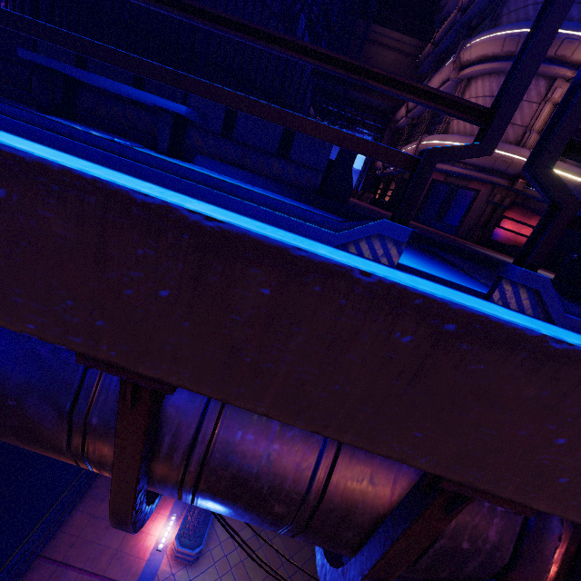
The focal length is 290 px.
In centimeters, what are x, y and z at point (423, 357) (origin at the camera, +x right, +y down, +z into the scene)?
(44, 22, 95)

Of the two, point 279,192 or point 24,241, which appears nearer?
point 24,241

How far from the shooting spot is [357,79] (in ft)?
2.89

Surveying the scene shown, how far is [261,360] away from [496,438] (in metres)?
0.88

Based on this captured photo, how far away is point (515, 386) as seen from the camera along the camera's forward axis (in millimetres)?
955

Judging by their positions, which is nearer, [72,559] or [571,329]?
[571,329]

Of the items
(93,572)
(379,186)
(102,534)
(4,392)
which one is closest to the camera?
(4,392)

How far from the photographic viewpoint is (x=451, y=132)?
16.0 metres

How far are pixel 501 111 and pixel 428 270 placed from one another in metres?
1.56

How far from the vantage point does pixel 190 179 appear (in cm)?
102

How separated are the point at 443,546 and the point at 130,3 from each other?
289 inches

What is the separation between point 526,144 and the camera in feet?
44.8

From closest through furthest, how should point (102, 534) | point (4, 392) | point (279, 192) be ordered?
point (4, 392) < point (279, 192) < point (102, 534)

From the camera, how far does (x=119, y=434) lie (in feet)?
4.64

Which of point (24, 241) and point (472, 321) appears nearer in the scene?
point (472, 321)

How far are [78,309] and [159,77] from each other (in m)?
0.82

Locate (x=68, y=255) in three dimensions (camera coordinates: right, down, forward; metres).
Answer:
(-0.73, -0.12, 0.96)

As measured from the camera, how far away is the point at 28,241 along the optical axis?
958 mm

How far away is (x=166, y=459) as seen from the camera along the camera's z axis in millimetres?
1705

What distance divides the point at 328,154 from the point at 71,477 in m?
15.0

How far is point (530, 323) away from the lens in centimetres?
93

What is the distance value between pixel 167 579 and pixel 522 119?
2359cm

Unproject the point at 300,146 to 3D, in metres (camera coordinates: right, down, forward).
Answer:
(0.16, -2.38, 4.80)
